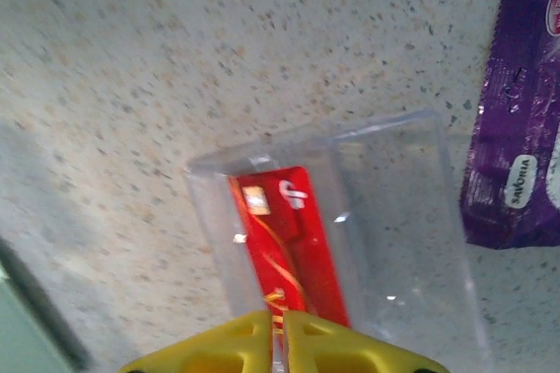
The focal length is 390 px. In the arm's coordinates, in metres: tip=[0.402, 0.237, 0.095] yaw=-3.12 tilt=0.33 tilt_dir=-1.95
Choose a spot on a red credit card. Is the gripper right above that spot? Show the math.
Red credit card: at (286, 243)
Spot straight below the gripper: (258, 255)
Error right in the image ~ 0.010 m
Error up in the image ~ 0.007 m
Image right, in the arm's axes = (cos(yaw), sin(yaw)) = (cos(-3.12), sin(-3.12)) = (-1.000, -0.022)
Image up, in the arm's axes = (-sin(yaw), cos(yaw)) = (0.022, -1.000)
Move = error right * image right + error up * image up = 0.010 * (-1.000, -0.022) + 0.007 * (0.022, -1.000) = (-0.010, -0.007) m
New position = tip + move = (0.402, 0.237) + (-0.010, -0.007) = (0.392, 0.230) m
Distance to move = sqrt((-0.010)**2 + (-0.007)**2) = 0.012 m
Lined up (within 0.02 m)? 0.012 < 0.02, so yes
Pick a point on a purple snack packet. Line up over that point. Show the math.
Purple snack packet: at (532, 94)
Spot straight below the gripper: (258, 255)
Error right in the image ~ 0.119 m
Error up in the image ~ 0.060 m
Image right, in the arm's axes = (cos(yaw), sin(yaw)) = (cos(-3.12), sin(-3.12)) = (-1.000, -0.022)
Image up, in the arm's axes = (-sin(yaw), cos(yaw)) = (0.022, -1.000)
Move = error right * image right + error up * image up = 0.119 * (-1.000, -0.022) + 0.060 * (0.022, -1.000) = (-0.118, -0.063) m
New position = tip + move = (0.402, 0.237) + (-0.118, -0.063) = (0.284, 0.174) m
Distance to move = sqrt((-0.118)**2 + (-0.063)**2) = 0.134 m
Lined up before the move (within 0.02 m)? 0.134 >= 0.02, so no
